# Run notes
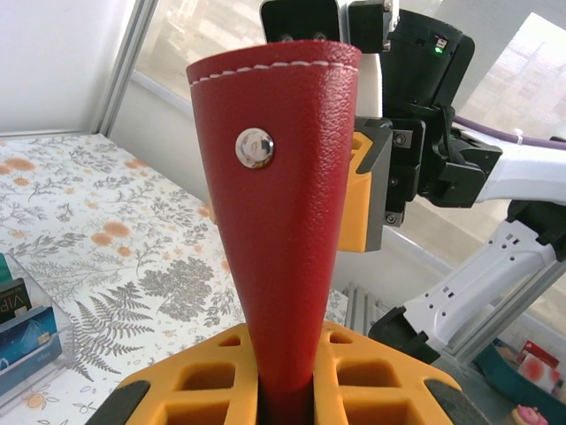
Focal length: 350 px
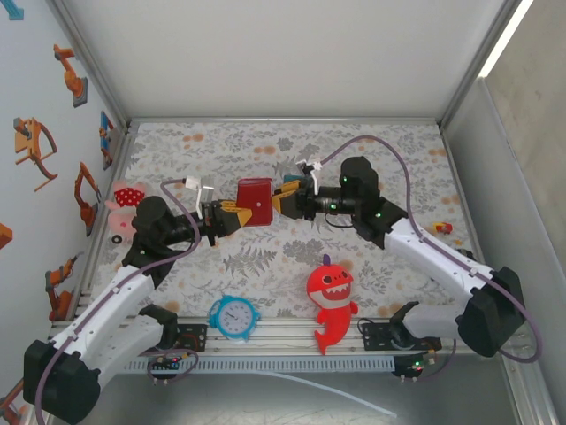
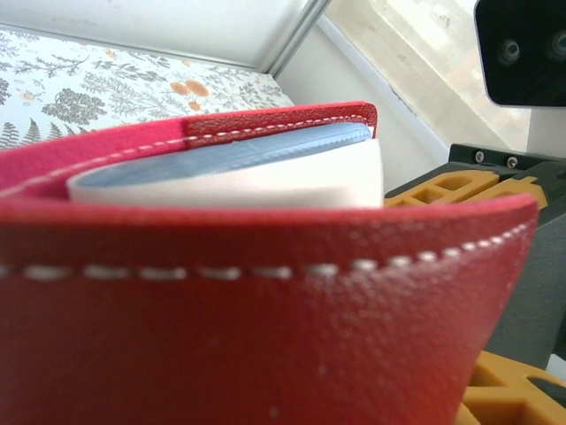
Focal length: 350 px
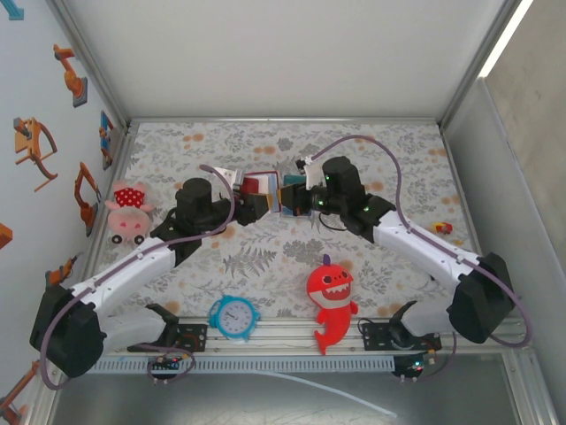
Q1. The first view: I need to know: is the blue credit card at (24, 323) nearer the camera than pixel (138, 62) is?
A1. Yep

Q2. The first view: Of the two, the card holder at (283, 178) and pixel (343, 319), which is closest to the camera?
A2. The card holder at (283, 178)

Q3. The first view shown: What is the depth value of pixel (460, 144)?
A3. 282 mm

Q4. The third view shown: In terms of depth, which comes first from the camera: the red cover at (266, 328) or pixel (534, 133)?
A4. The red cover at (266, 328)

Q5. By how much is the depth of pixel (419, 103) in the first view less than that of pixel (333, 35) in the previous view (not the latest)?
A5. 547 mm

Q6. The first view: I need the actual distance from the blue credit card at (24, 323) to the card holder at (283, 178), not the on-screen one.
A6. 362 mm

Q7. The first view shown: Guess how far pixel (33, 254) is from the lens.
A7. 444 mm

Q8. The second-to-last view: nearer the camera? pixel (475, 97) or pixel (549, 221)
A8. Pixel (549, 221)

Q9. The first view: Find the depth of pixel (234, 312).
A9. 546 mm

